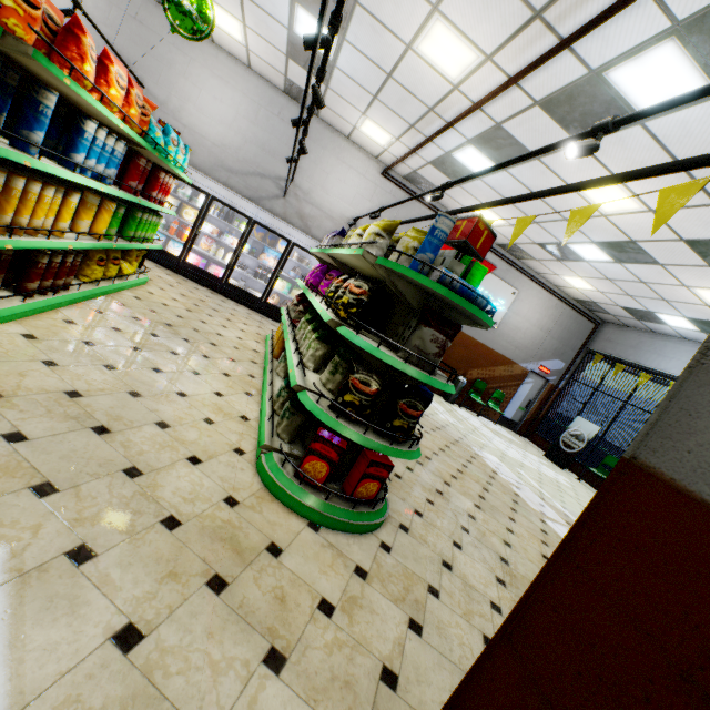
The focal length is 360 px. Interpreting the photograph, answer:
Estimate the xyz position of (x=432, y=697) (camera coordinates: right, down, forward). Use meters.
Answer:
(0.39, 1.75, 1.82)

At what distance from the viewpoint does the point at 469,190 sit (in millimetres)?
8336

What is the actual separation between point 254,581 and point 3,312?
2.91 meters

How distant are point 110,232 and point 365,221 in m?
6.89

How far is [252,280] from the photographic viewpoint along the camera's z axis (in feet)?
30.9

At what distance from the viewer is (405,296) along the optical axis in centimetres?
276

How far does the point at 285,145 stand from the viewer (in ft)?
29.3

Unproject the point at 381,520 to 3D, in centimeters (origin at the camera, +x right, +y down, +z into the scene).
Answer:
(21, 135, 289)

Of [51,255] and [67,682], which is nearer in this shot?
[67,682]

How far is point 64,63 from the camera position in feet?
8.22

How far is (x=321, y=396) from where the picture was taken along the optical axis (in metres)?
2.68

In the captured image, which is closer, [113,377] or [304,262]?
[113,377]

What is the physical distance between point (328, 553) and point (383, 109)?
7702 mm

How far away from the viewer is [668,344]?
34.3 ft

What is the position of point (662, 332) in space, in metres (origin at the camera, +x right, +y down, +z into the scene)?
(9.13, -0.67, 10.53)

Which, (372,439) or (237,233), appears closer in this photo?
(372,439)

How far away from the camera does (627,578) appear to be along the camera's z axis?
2.83ft

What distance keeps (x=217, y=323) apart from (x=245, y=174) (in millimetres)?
4816

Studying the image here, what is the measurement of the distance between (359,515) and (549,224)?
7.85 m

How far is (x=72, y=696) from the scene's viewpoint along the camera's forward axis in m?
1.17

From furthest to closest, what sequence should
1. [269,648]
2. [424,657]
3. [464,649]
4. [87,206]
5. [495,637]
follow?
1. [87,206]
2. [464,649]
3. [424,657]
4. [269,648]
5. [495,637]

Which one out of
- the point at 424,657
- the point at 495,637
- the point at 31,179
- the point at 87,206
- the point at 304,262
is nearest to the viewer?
the point at 495,637

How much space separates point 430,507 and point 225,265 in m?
7.86
